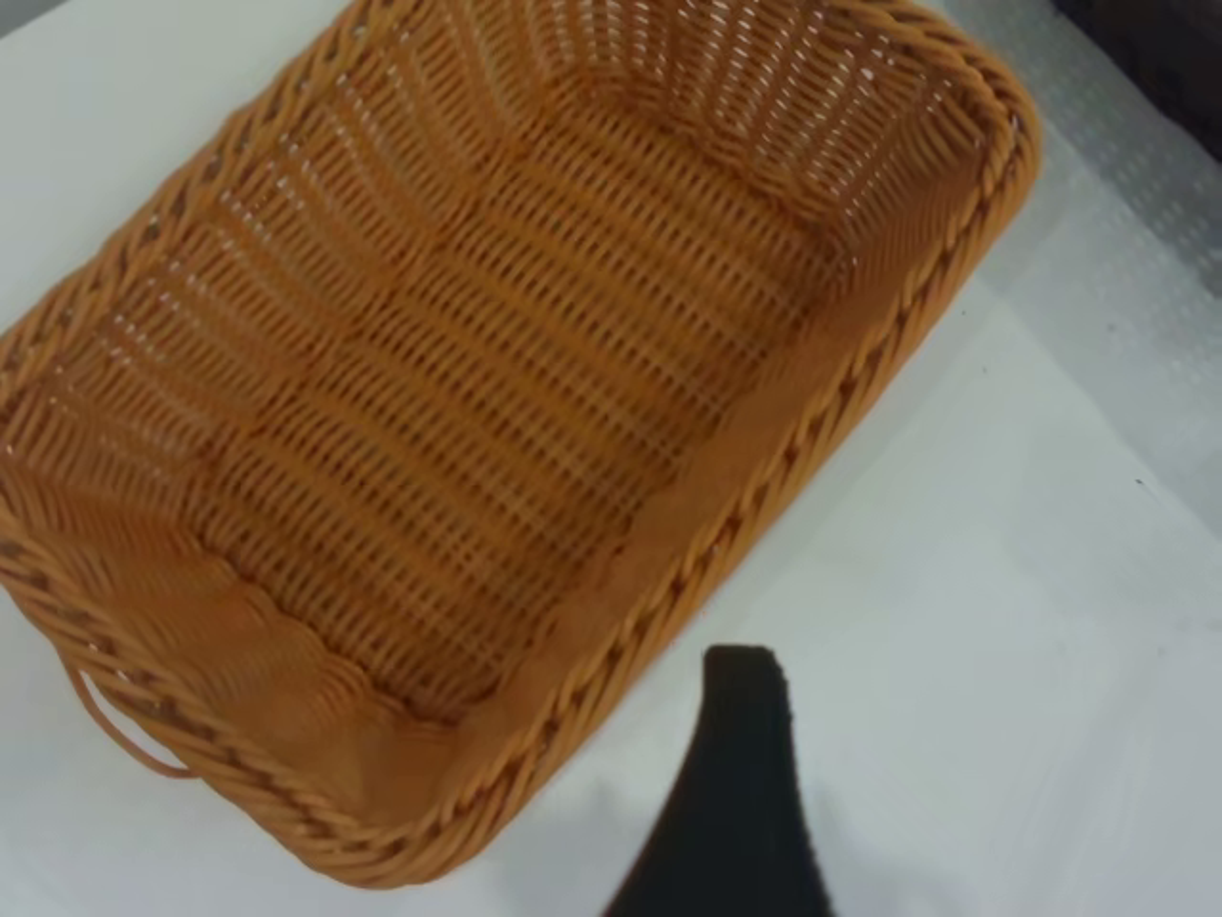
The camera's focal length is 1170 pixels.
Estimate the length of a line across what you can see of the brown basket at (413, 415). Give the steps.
True span ≈ 20.5 cm
Edge pixels: (233, 117), (744, 552)
Span in the image = sqrt((744 - 233)^2 + (552 - 117)^2) = 671 px
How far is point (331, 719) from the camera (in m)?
0.356
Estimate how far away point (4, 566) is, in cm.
32.2
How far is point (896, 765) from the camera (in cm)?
39.5
